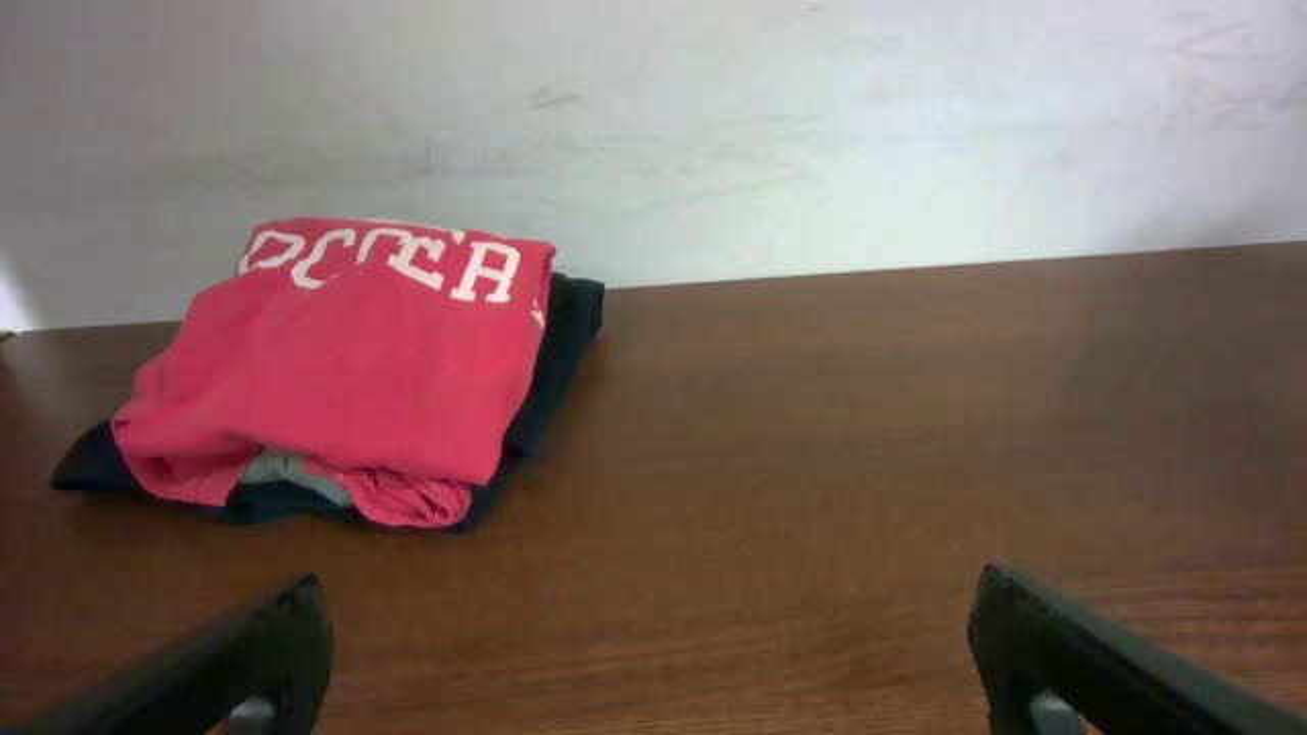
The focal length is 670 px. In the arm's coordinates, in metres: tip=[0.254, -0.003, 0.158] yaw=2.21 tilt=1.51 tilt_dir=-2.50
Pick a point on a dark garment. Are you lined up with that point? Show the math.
Dark garment: pixel (92, 470)
Where the gripper would land if lowered straight down: below the image
Gap right in the image: about -0.337 m
Gap up in the image: about 0.241 m
Image right, in the arm's axes = (cos(yaw), sin(yaw)) = (cos(2.21), sin(2.21)) = (-0.597, 0.803)
Image up, in the arm's axes = (-sin(yaw), cos(yaw)) = (-0.803, -0.597)
Move = gap right * image right + gap up * image up = -0.337 * (-0.597, 0.803) + 0.241 * (-0.803, -0.597) = (0.008, -0.414) m
Goal = tip + move = (0.254, -0.003) + (0.008, -0.414) = (0.262, -0.417) m
Length of the move = sqrt(0.008^2 + (-0.414)^2) = 0.414 m
Lined up (within 0.02 m)? 0.414 >= 0.02, so no
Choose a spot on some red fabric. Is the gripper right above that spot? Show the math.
Red fabric: pixel (348, 360)
Where the gripper would land if lowered straight down: below the image
Gap right in the image: about -0.161 m
Gap up in the image: about 0.234 m
Image right, in the arm's axes = (cos(yaw), sin(yaw)) = (cos(2.21), sin(2.21)) = (-0.597, 0.803)
Image up, in the arm's axes = (-sin(yaw), cos(yaw)) = (-0.803, -0.597)
Move = gap right * image right + gap up * image up = -0.161 * (-0.597, 0.803) + 0.234 * (-0.803, -0.597) = (-0.092, -0.269) m
Goal = tip + move = (0.254, -0.003) + (-0.092, -0.269) = (0.162, -0.272) m
Length of the move = sqrt((-0.092)^2 + (-0.269)^2) = 0.284 m
Lined up (within 0.02 m)? 0.284 >= 0.02, so no
